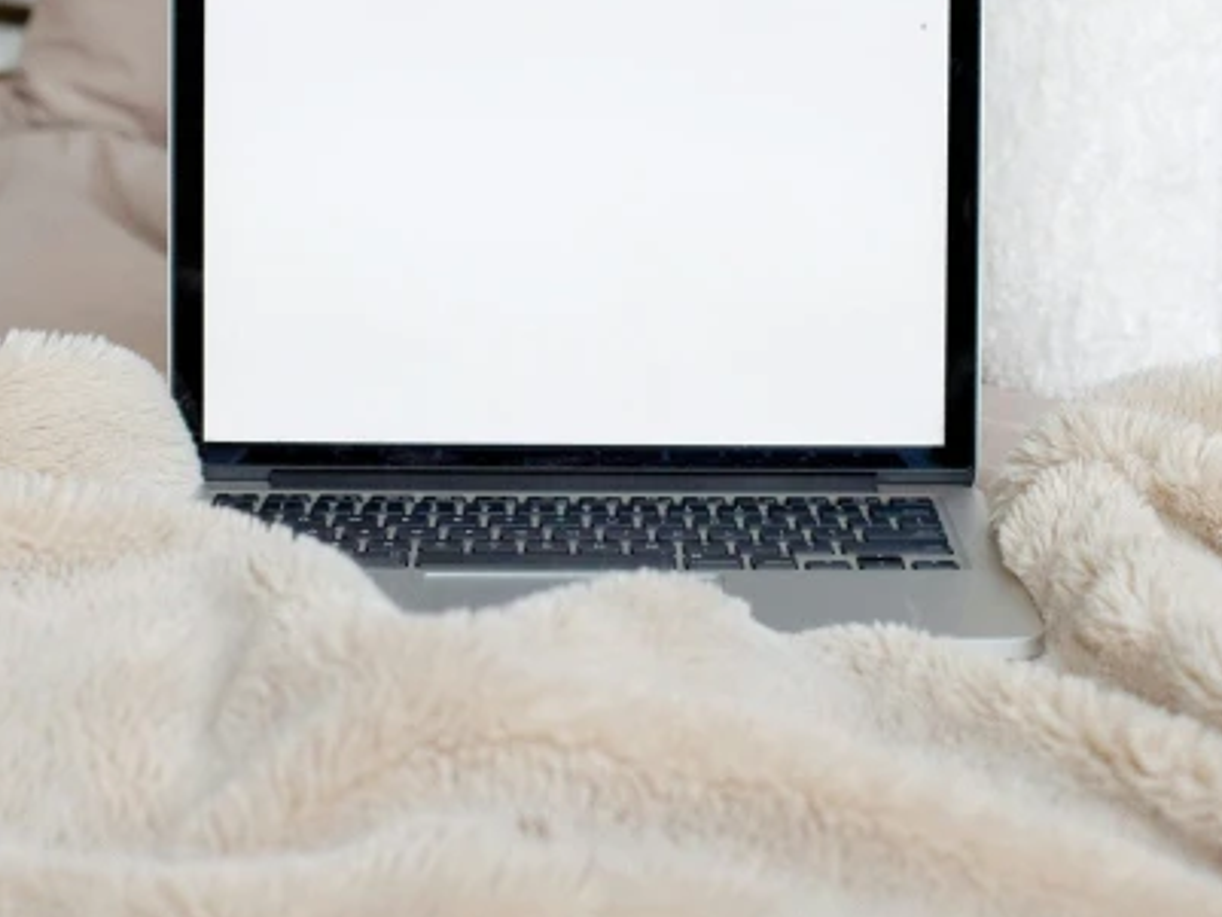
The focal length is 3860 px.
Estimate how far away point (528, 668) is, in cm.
109.3
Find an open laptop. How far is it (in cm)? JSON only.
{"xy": [592, 266], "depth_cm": 152.4}
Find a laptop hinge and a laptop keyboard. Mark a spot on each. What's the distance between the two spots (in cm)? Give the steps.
Laptop hinge: pixel (574, 476), depth ≈ 150.6 cm
Laptop keyboard: pixel (617, 528), depth ≈ 144.8 cm
Gap in the image plane ≈ 2.1 cm
Depth gap = 150.6 - 144.8 = 5.8 cm
Distance = √(gap in the image plane² + depth gap²) = √(2.1² + 5.8²) = 6.2 cm
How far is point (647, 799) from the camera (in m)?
1.08
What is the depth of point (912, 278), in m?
1.53
